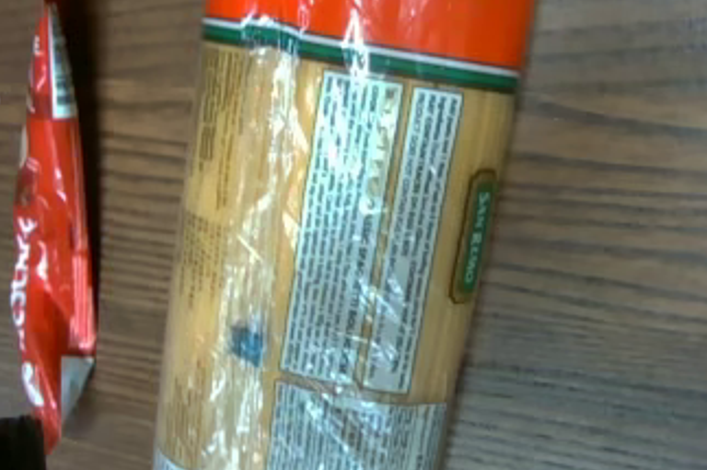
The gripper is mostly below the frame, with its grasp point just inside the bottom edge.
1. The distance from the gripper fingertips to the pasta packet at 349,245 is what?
0.076 metres
